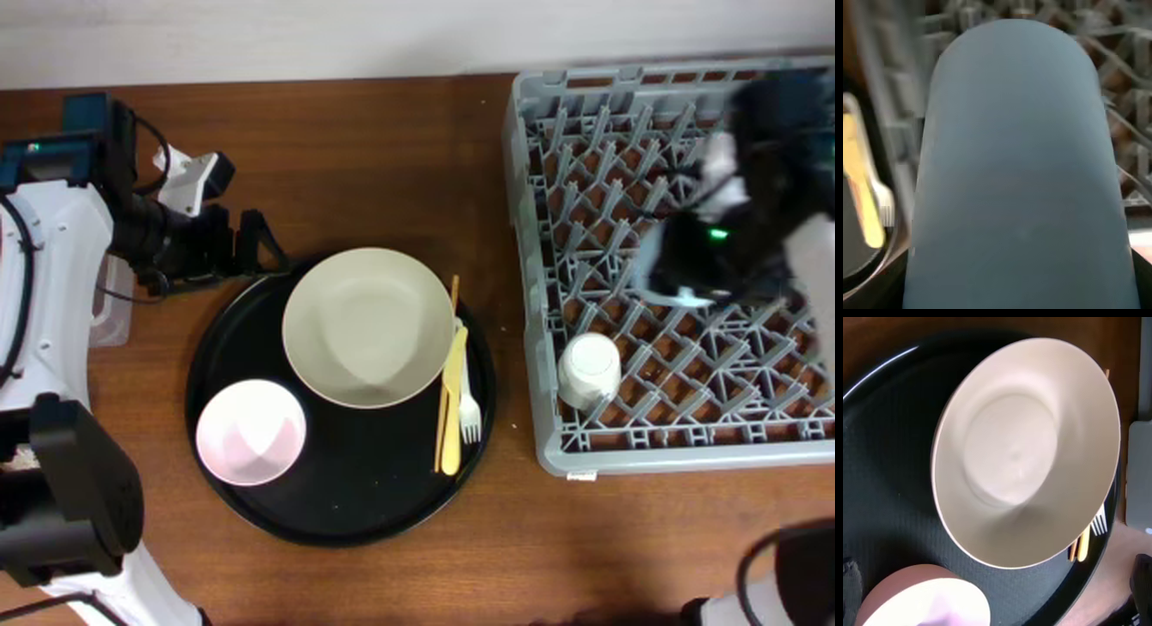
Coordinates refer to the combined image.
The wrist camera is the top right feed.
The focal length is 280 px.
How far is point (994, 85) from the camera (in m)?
0.077
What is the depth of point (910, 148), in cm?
23.3
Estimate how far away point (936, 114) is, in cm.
8.3
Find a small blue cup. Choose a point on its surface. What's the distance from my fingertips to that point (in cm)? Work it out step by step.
Where the fingertips would meet: at (1018, 255), depth ≈ 9.5 cm
Small blue cup: at (1017, 154), depth ≈ 6.8 cm
Forward = object depth - fingertip depth = 6.8 - 9.5 = -2.7 cm
Right of the fingertips ≈ 0.0 cm
Down from the fingertips ≈ -3.4 cm
Straight-line distance = sqrt(forward^2 + right^2 + down^2) = sqrt((-2.7)^2 + 0.0^2 + (-3.4)^2) = 4.3 cm
